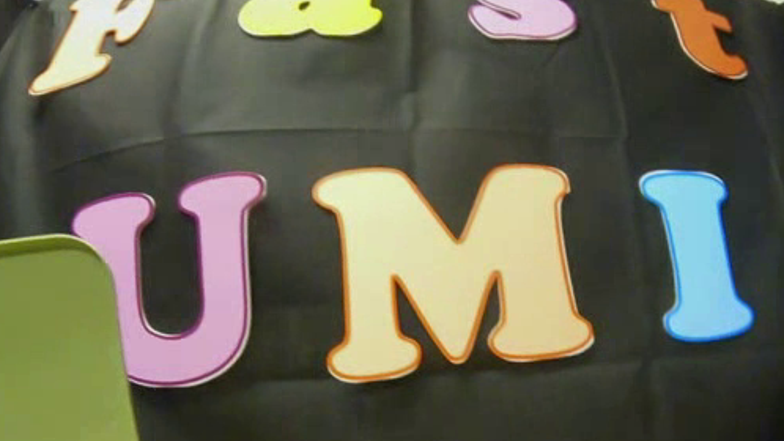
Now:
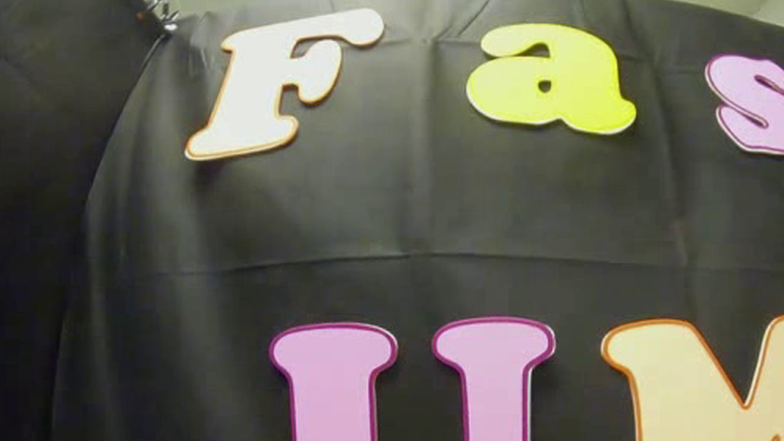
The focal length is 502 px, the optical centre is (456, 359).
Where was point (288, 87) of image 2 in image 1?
[109, 32]
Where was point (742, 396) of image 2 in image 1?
[455, 232]
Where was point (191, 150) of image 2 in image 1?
[33, 88]
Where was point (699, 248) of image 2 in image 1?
[425, 113]
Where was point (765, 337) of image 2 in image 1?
[484, 183]
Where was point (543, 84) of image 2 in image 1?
[303, 4]
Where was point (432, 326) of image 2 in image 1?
[178, 187]
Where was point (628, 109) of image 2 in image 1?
[375, 14]
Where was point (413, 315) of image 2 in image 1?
[166, 182]
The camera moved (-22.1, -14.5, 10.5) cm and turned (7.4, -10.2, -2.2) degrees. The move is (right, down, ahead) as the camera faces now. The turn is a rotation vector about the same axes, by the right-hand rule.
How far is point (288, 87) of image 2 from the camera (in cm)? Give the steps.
Same point in image 1: (109, 32)
Lens distortion: too large to triangulate
Depth ≈ 58.0 cm
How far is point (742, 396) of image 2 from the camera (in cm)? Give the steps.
Same point in image 1: (455, 232)
Lens distortion: too large to triangulate
Depth ≈ 52.6 cm
